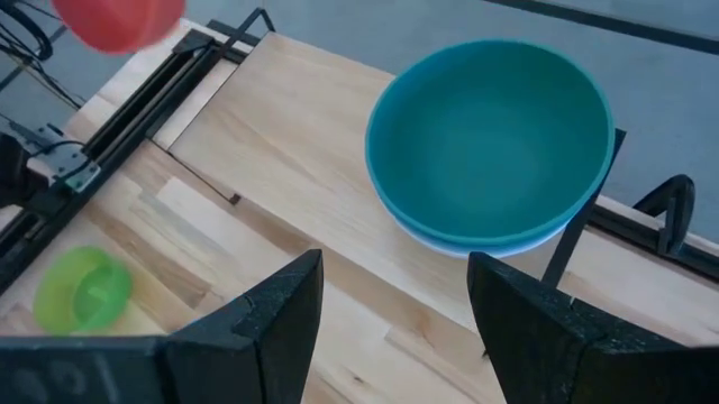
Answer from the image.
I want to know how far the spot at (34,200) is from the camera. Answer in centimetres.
54.0

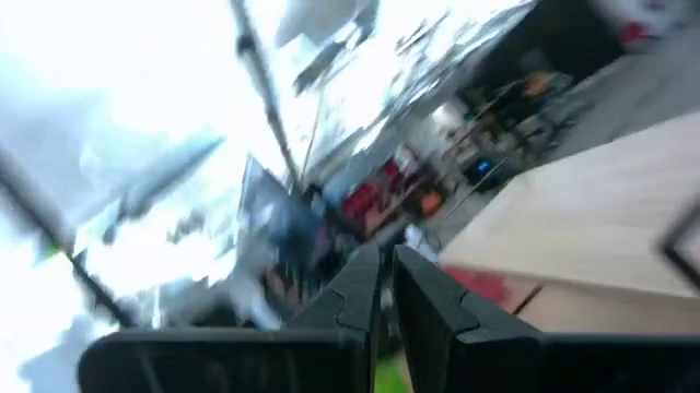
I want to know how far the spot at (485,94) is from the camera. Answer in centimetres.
341.0

